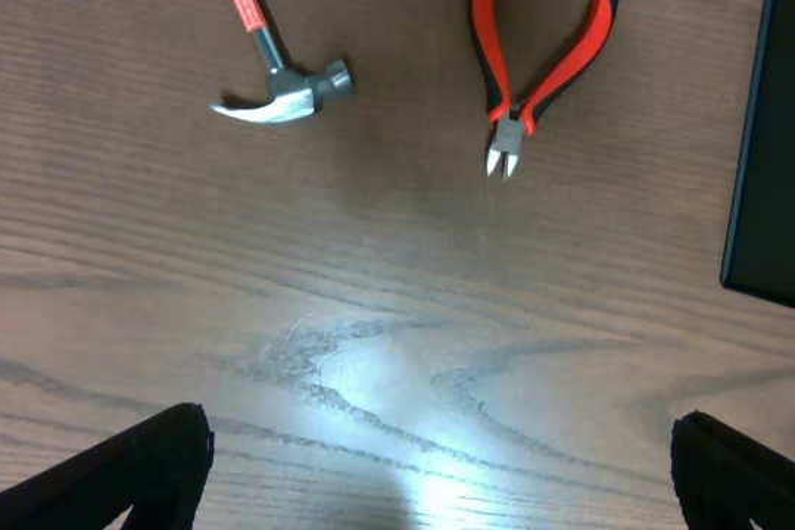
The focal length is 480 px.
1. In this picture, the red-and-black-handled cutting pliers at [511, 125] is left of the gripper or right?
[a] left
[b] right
b
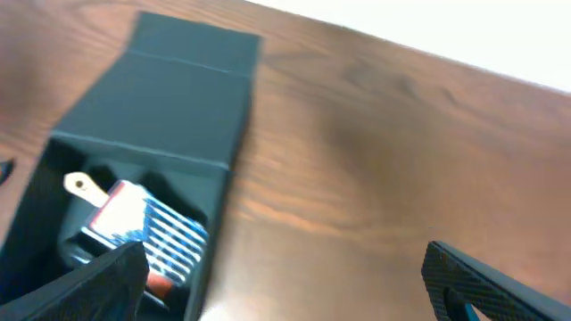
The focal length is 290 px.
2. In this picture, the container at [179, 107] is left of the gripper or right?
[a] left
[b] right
a
